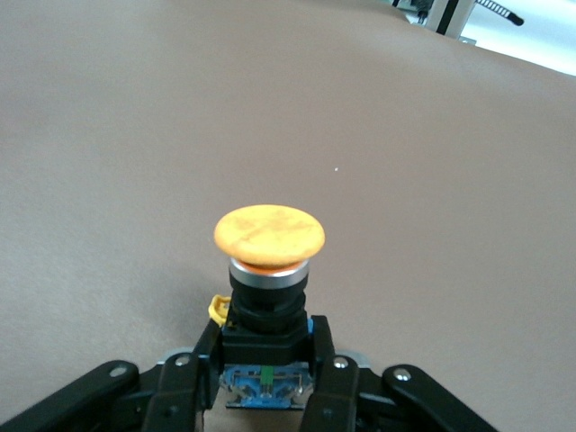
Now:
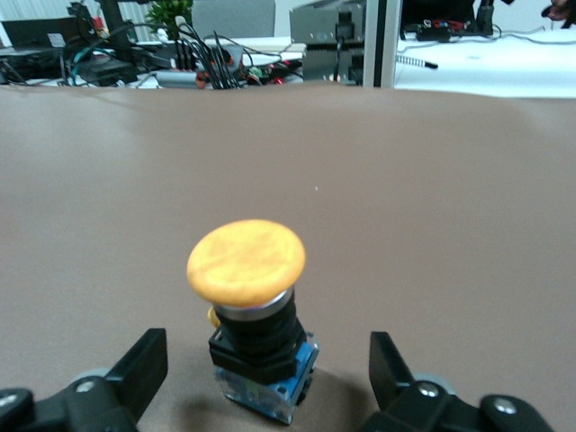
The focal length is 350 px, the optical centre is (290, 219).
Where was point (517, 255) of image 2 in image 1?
[522, 317]
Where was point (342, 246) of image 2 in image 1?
[344, 257]
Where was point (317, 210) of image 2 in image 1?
[329, 199]
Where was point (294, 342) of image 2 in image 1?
moved
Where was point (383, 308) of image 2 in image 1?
[367, 348]
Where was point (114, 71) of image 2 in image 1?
out of view
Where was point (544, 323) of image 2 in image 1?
[521, 410]
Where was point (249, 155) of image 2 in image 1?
[273, 98]
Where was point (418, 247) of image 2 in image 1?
[423, 279]
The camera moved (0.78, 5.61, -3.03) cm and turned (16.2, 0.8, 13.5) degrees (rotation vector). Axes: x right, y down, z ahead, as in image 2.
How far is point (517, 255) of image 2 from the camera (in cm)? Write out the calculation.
Match in image 1: (522, 317)
Lens distortion: small
With the camera's turn undone = (522, 317) rotated by (-16.2, -0.8, -13.5) degrees = (569, 367)
Shift in y = 367 - 255 = 112 px
Pixels from centre = 367 - 219 = 148 px
Depth = (focal length * move down - pixels from centre * move ahead) / shift = (350 * 5.61 - 148 * (-3.03)) / 112 = (1963.5 - (-448.44)) / 112 = 2411.94 / 112 = 21.5 cm
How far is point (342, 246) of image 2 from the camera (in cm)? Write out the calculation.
Match in image 1: (344, 257)
Lens distortion: small
With the camera's turn undone = (344, 257) rotated by (-16.2, -0.8, -13.5) degrees = (363, 347)
Shift in y = 347 - 246 = 101 px
Pixels from centre = 347 - 219 = 128 px
Depth = (focal length * move down - pixels from centre * move ahead) / shift = (350 * 5.61 - 128 * (-3.03)) / 101 = (1963.5 - (-387.84)) / 101 = 2351.34 / 101 = 23.3 cm
